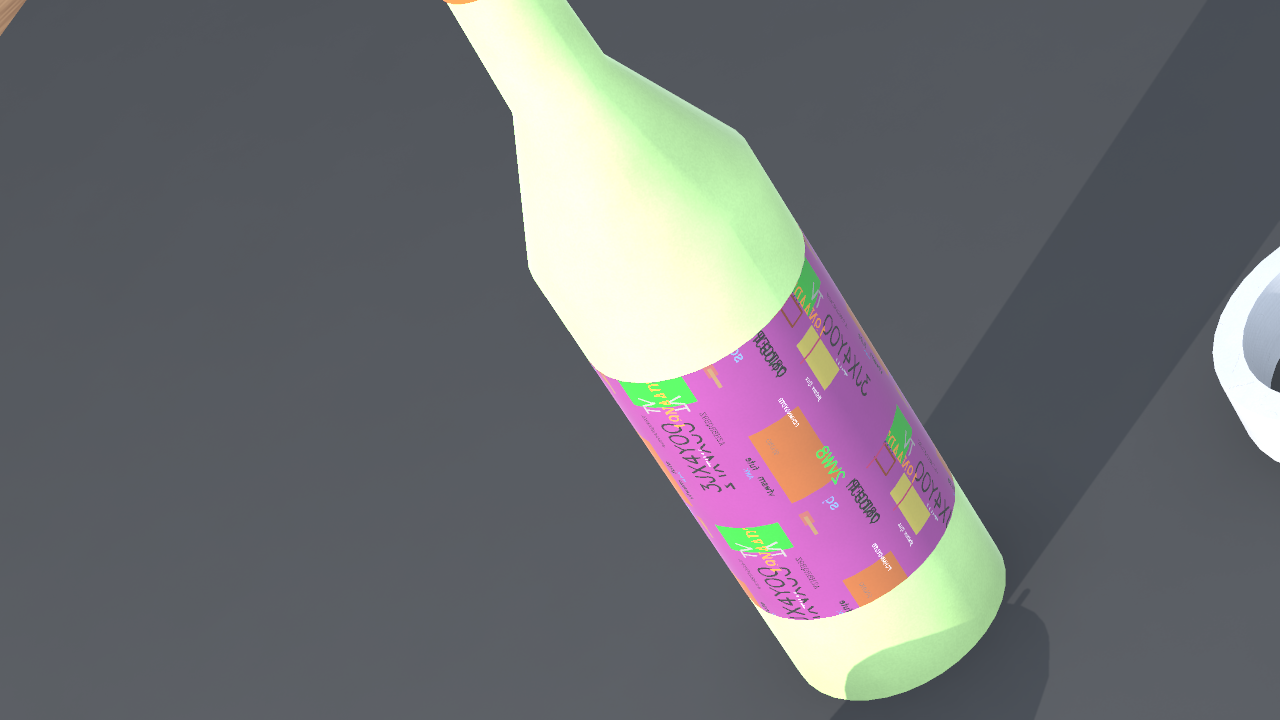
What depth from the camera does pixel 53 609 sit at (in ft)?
5.239

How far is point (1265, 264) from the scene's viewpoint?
53.86 inches

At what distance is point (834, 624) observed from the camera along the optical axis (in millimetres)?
1323

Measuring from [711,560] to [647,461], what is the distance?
0.068 metres

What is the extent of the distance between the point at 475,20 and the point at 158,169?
0.609 m

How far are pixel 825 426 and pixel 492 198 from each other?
401mm

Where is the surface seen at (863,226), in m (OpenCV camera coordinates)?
(0.081, -0.048, 1.527)

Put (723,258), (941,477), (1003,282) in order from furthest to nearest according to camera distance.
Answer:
(1003,282)
(941,477)
(723,258)

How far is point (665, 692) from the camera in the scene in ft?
4.581

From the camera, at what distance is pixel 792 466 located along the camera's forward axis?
4.203 feet

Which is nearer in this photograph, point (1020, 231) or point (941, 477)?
point (941, 477)

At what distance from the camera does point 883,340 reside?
1474mm

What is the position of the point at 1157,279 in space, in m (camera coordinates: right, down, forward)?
(0.175, -0.027, 1.427)

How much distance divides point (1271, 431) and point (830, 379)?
148 mm

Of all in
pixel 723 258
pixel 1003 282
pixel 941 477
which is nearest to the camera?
pixel 723 258

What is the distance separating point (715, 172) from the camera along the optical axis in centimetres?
123.9

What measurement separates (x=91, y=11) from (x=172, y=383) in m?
0.308

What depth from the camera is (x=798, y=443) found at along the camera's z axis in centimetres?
127.7

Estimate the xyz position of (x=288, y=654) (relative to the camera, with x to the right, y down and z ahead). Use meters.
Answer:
(-0.126, 0.105, 1.508)

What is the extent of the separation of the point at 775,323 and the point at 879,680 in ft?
0.472

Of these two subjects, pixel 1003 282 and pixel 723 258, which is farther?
pixel 1003 282

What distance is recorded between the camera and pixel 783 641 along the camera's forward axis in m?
1.349
